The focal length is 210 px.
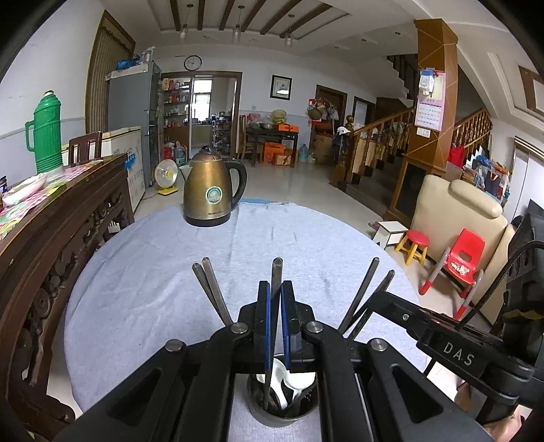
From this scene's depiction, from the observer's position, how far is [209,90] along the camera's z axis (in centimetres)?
371.1

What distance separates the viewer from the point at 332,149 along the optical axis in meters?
4.437

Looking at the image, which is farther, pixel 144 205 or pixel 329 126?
pixel 329 126

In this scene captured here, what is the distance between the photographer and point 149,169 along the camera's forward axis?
241.8 centimetres

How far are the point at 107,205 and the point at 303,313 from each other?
785 millimetres

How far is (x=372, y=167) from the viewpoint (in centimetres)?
319.8

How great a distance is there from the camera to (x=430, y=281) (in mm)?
1208

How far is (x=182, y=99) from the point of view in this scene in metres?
3.511

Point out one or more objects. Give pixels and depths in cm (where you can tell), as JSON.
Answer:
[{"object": "dark carved sideboard", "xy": [51, 238]}, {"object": "red stool", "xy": [416, 243], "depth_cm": 151.0}, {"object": "slim metal utensil handle", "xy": [276, 272], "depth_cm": 12.1}, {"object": "green thermos", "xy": [46, 133]}, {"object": "dark metal cup", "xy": [278, 421]}, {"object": "brass-coloured kettle", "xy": [213, 189], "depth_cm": 57.6}]

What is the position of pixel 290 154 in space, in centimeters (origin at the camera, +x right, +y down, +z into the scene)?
(41.0, -168.5, 427.1)

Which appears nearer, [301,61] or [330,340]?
[330,340]

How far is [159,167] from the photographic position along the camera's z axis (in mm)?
2189

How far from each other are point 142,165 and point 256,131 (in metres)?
2.395

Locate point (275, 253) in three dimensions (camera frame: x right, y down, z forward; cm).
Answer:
(1.0, 5.3, 53.2)

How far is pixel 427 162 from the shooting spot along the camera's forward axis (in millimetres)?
1624

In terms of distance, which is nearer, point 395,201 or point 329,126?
point 395,201

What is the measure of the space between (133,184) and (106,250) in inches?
71.12

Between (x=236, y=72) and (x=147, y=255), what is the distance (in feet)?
15.346
